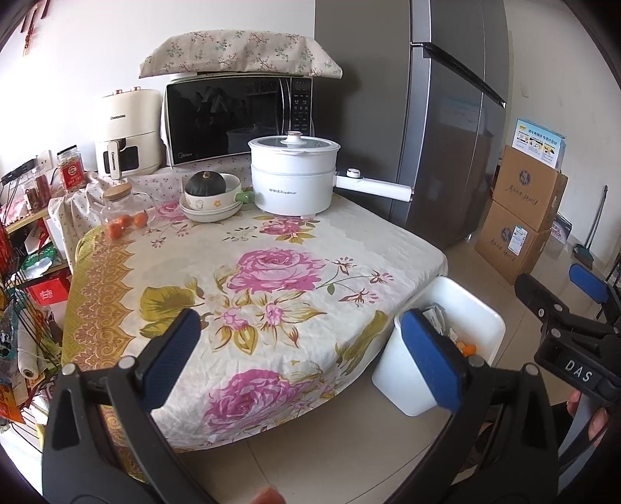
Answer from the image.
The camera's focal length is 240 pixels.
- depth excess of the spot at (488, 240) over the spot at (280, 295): 0.57 m
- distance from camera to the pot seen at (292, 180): 0.52 m
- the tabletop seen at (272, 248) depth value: 0.48 m
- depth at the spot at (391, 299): 0.37 m
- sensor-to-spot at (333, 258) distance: 0.46 m
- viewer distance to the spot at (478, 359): 0.06 m
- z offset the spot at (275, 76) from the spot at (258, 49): 0.08 m
